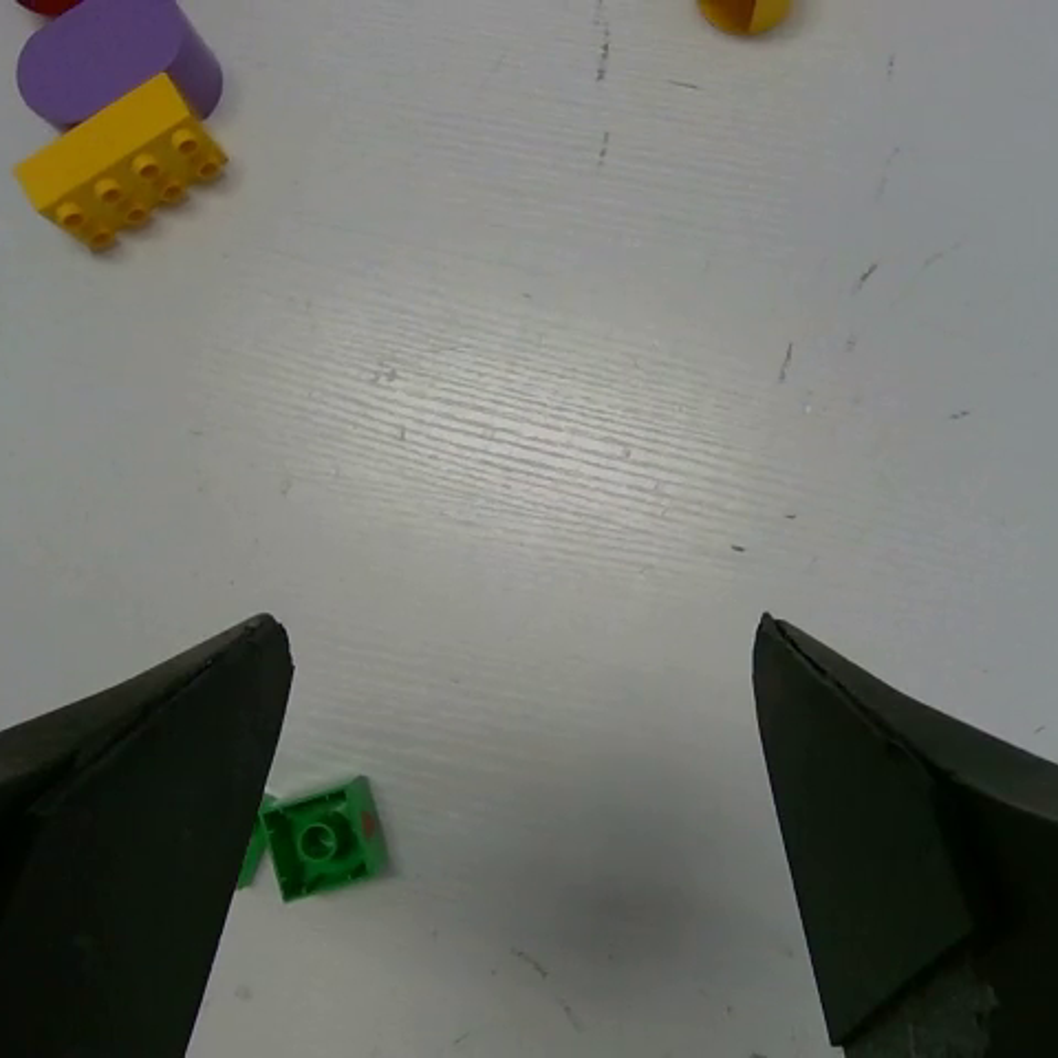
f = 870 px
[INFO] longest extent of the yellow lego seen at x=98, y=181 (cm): 6.2
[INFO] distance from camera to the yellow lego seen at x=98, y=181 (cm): 29.8
